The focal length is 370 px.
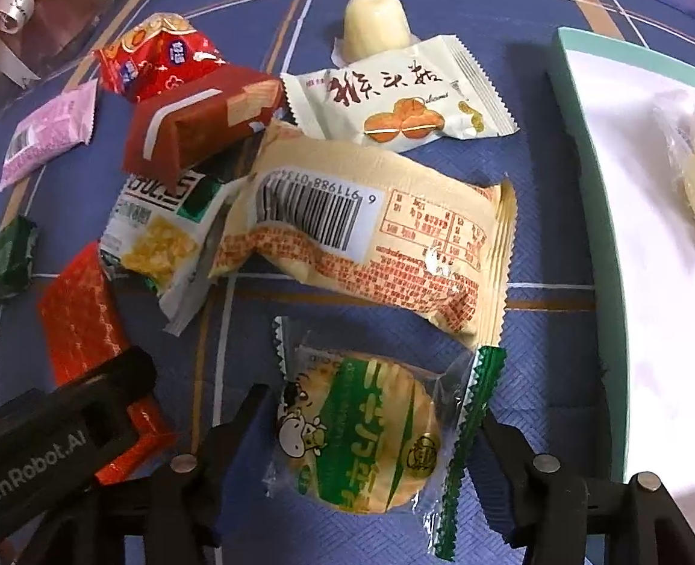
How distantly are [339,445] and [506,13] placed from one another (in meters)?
0.246

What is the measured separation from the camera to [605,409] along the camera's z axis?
0.323 ft

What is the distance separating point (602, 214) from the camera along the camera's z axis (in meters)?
0.104

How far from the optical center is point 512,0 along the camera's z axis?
6.84 inches

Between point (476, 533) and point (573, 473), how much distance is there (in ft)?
0.196

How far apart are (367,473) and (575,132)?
14.6cm

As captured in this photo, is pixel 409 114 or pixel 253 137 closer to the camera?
pixel 409 114

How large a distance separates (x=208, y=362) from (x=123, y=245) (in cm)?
5.9

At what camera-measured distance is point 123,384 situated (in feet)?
0.316

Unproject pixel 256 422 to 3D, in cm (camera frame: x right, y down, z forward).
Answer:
(-2.5, 3.8, 9.4)

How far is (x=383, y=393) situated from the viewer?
94 millimetres

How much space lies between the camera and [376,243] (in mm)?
103

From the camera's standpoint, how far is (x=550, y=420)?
11.0cm

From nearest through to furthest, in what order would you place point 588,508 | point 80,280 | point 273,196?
point 588,508, point 273,196, point 80,280

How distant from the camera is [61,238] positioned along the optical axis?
17.4cm

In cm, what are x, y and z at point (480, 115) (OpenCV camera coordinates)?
(5.4, -6.9, 13.5)

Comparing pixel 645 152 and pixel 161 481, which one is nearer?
pixel 161 481

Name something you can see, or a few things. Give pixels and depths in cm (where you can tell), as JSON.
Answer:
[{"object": "cream packet", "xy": [372, 230], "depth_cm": 10.3}, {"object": "small jelly cup", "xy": [374, 20], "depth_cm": 14.0}, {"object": "clear wrapper", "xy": [367, 435]}]
